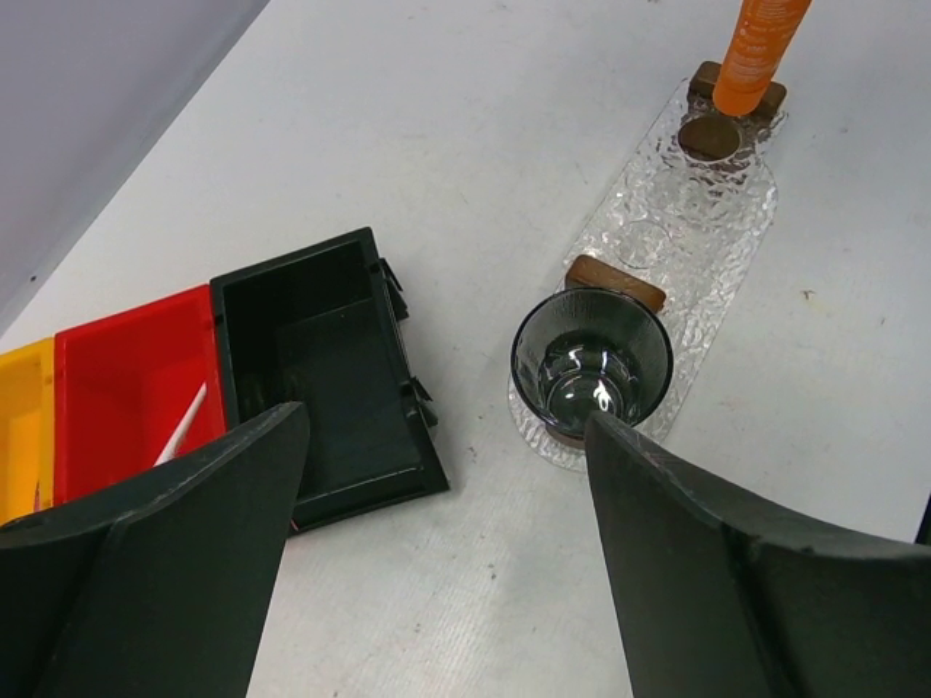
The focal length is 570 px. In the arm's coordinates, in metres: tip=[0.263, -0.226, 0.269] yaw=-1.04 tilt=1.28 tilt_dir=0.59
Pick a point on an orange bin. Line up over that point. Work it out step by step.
Orange bin: at (26, 370)
Where the gripper would land: (522, 525)
Offset right in the picture ≈ -0.356 m
Offset up in the picture ≈ 0.102 m
Picture right, in the arm's axes = (cos(yaw), sin(yaw)) = (cos(-1.04), sin(-1.04)) = (0.506, -0.862)
Picture up, in the arm's axes = (-sin(yaw), cos(yaw)) = (0.862, 0.506)
Move = offset right * picture right + offset up * picture up = -0.356 * (0.506, -0.862) + 0.102 * (0.862, 0.506) = (-0.092, 0.358) m
New position = tip + move = (0.263, -0.226) + (-0.092, 0.358) = (0.171, 0.132) m
Distance to move = sqrt((-0.092)^2 + 0.358^2) = 0.370 m
Lined up to begin with (within 0.02 m)? 0.370 >= 0.02, so no
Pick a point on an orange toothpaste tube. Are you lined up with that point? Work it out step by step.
Orange toothpaste tube: at (742, 86)
Where the gripper would land: (522, 525)
Offset right in the picture ≈ 0.144 m
Offset up in the picture ≈ 0.233 m
Picture right, in the arm's axes = (cos(yaw), sin(yaw)) = (cos(-1.04), sin(-1.04)) = (0.506, -0.862)
Picture up, in the arm's axes = (-sin(yaw), cos(yaw)) = (0.862, 0.506)
Move = offset right * picture right + offset up * picture up = 0.144 * (0.506, -0.862) + 0.233 * (0.862, 0.506) = (0.274, -0.006) m
New position = tip + move = (0.263, -0.226) + (0.274, -0.006) = (0.537, -0.232) m
Distance to move = sqrt(0.274^2 + (-0.006)^2) = 0.274 m
Lined up (within 0.02 m)? 0.274 >= 0.02, so no
